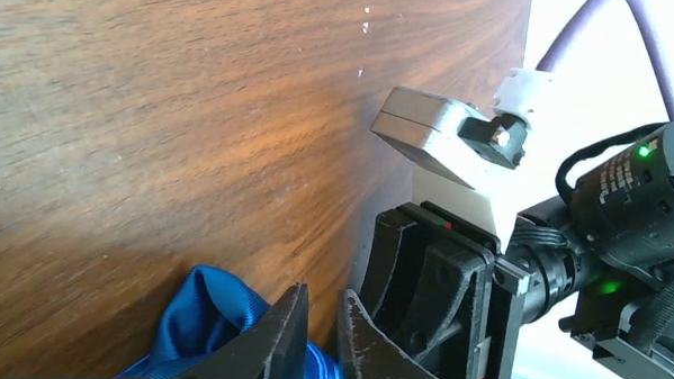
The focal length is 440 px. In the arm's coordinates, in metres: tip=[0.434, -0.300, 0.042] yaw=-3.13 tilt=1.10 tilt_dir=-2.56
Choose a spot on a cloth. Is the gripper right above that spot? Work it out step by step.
Cloth: at (215, 307)
Spot straight below the gripper: (253, 275)
Error right in the image ≈ -0.027 m
Error up in the image ≈ 0.002 m
Image right, in the arm's axes = (cos(yaw), sin(yaw)) = (cos(-3.13), sin(-3.13)) = (-1.000, -0.012)
Image up, in the arm's axes = (-sin(yaw), cos(yaw)) = (0.012, -1.000)
Move = error right × image right + error up × image up = -0.027 × (-1.000, -0.012) + 0.002 × (0.012, -1.000) = (0.027, -0.002) m
Target = tip + move = (0.434, -0.300) + (0.027, -0.002) = (0.461, -0.302) m
Distance to move = √(0.027² + (-0.002)²) = 0.027 m
Lined up (within 0.02 m)? 0.027 ≥ 0.02, so no
